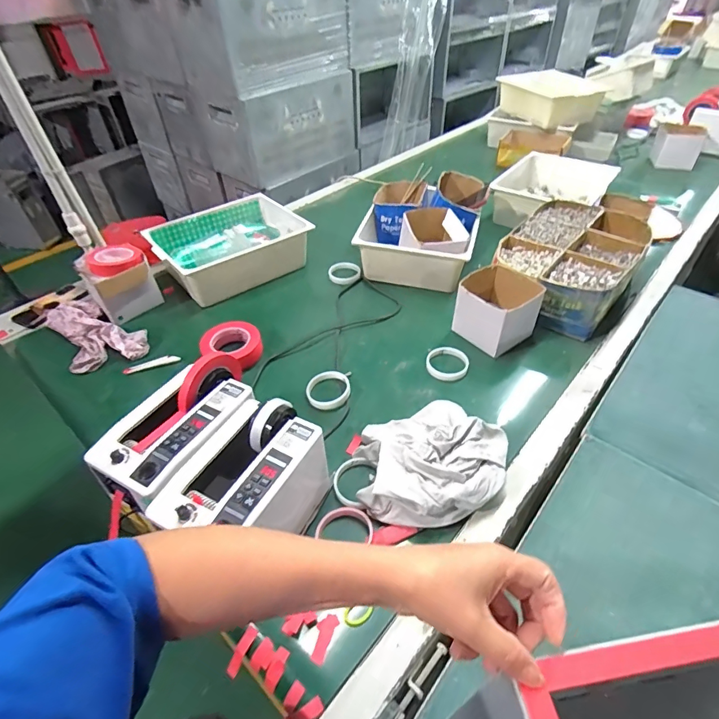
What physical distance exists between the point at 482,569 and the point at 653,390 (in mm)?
740

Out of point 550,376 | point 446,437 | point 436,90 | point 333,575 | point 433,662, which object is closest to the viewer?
point 333,575

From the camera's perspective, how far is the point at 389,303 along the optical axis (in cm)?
104.9

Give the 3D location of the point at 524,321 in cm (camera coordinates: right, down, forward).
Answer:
(33.6, -7.7, 88.5)

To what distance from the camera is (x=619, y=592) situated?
0.583 metres

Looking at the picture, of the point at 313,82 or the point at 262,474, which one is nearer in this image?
the point at 262,474

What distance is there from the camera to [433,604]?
25.7cm

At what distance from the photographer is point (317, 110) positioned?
5.577 feet

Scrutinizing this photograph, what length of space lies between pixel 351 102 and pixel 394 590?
1.930 m

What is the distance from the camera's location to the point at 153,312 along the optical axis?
1.064 m

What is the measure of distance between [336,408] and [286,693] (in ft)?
1.400

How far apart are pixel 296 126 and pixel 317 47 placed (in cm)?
27.8

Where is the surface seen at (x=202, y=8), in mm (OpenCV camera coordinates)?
(-487, -1090, 1347)

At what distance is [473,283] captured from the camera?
0.955 m

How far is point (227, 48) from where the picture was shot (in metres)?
1.380

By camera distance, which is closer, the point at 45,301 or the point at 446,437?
the point at 446,437

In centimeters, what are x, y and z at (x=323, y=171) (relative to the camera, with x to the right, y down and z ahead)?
(-15.4, -79.3, 183.1)

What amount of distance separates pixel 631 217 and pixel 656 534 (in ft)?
2.635

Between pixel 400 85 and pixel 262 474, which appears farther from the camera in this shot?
pixel 400 85

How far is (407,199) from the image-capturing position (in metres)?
1.254

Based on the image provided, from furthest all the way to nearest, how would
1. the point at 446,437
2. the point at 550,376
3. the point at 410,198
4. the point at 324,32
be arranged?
the point at 324,32 → the point at 410,198 → the point at 550,376 → the point at 446,437

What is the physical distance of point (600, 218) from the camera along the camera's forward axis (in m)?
1.119

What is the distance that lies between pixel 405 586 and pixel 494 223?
1.271 m
